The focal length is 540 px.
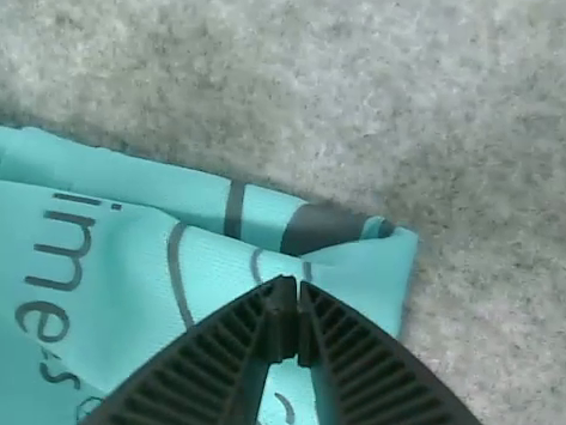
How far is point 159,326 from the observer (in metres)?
0.15

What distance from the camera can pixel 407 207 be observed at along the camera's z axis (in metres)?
0.16

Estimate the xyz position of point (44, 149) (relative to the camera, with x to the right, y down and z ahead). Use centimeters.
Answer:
(-6.5, -1.8, 15.6)

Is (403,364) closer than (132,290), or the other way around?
(403,364)

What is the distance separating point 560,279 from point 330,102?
0.286 ft

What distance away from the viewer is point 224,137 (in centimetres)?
16.3

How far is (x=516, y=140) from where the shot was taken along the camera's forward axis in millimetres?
152

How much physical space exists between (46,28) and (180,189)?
6.2 centimetres

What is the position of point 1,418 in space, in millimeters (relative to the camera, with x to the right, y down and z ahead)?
(-84, 61, 171)

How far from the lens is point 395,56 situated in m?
0.15

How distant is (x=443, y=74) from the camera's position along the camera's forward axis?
152 mm

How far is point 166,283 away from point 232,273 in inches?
0.77

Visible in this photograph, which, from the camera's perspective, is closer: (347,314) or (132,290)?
(347,314)

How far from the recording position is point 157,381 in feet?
0.31

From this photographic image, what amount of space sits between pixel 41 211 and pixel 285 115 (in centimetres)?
7.2

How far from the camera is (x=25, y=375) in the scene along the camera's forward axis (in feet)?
0.55

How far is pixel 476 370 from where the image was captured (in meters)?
0.16

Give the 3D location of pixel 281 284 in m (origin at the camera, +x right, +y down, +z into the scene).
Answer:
(0.000, 0.017, 0.127)

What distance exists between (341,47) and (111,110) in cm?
7.0

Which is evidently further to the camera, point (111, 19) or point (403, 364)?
point (111, 19)

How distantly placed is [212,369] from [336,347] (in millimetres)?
24
